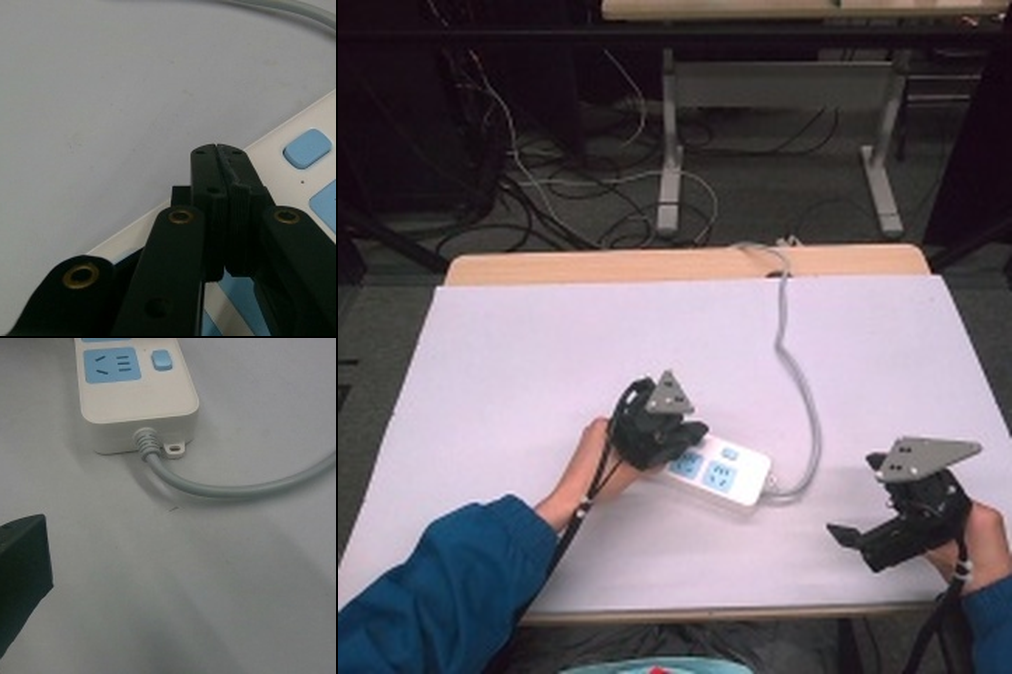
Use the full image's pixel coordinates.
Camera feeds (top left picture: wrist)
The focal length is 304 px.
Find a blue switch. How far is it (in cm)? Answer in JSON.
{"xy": [307, 147], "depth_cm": 11.3}
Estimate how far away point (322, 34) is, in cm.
18.7
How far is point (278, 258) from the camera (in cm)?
6.4
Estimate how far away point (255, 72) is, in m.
0.174
